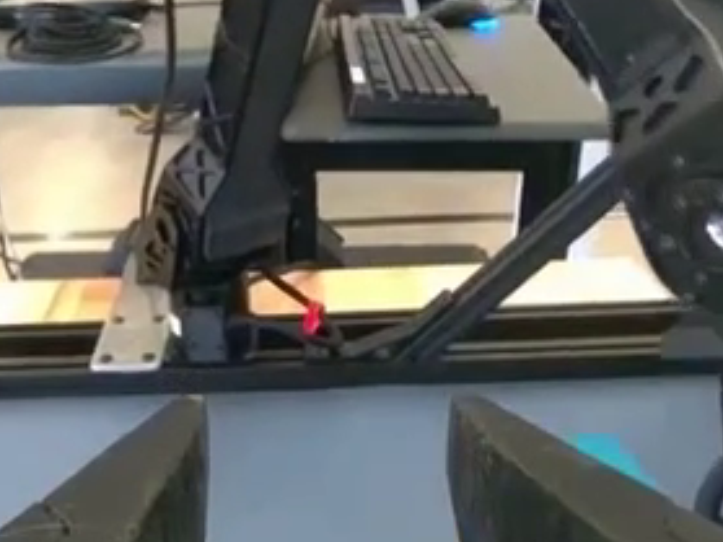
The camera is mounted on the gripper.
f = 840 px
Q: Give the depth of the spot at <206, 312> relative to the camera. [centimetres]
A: I'd say 57.0 cm.
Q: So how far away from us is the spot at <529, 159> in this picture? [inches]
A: 36.8 in.
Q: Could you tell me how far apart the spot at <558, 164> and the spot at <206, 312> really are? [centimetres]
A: They're about 50.7 cm apart.
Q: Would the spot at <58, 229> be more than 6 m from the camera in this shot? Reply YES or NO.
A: NO
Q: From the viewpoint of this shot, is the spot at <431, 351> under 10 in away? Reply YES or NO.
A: NO
